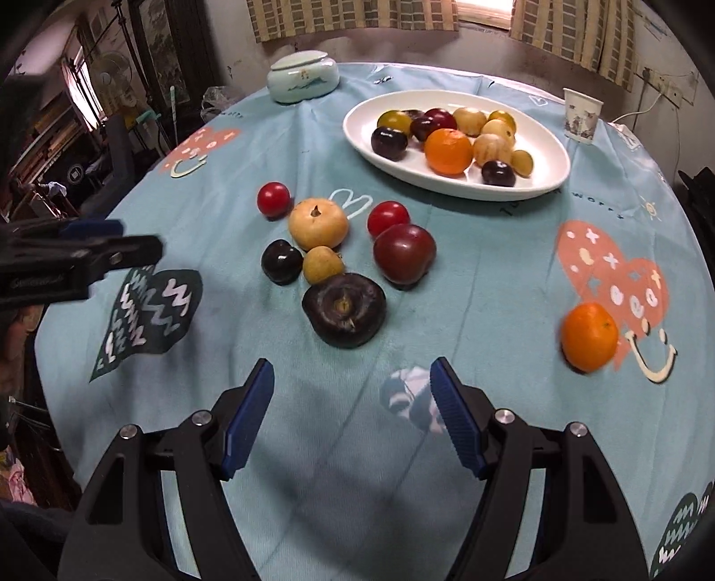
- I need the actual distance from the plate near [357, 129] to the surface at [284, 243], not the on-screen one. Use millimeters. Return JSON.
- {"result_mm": 173}
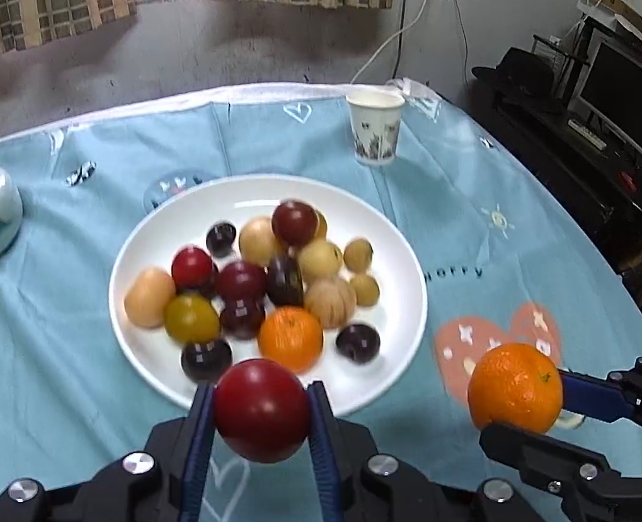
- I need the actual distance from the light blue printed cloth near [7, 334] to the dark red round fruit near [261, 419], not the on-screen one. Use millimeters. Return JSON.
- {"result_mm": 292}
